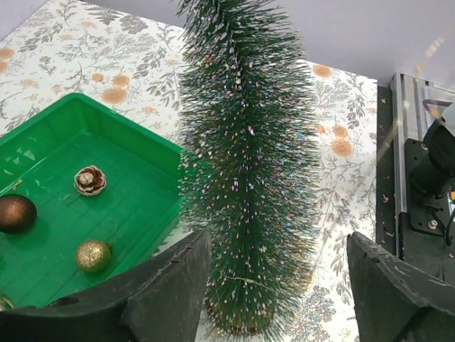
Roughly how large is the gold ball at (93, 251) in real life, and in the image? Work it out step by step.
Real size ≈ 3.9 cm
Opposite edges: (93, 240), (93, 273)
Apparent size = 273 − 240 = 33 px
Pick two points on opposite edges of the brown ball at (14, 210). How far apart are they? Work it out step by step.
Real size ≈ 4.6 cm
Opposite edges: (14, 194), (14, 233)
Apparent size = 233 − 194 = 39 px
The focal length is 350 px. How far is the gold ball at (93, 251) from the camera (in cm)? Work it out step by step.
Depth = focal length × real size ÷ apparent size = 350 × 3.9 ÷ 33 = 41.4 cm
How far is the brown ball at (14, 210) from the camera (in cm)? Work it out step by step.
Depth = focal length × real size ÷ apparent size = 350 × 4.6 ÷ 39 = 41.3 cm
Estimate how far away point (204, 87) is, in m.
0.208
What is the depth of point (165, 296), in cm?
9.3
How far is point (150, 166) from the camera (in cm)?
52.1
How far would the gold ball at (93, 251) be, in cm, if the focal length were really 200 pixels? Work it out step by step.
Depth = focal length × real size ÷ apparent size = 200 × 3.9 ÷ 33 = 23.6 cm
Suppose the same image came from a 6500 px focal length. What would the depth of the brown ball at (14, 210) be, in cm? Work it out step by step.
Depth = focal length × real size ÷ apparent size = 6500 × 4.6 ÷ 39 = 766.7 cm
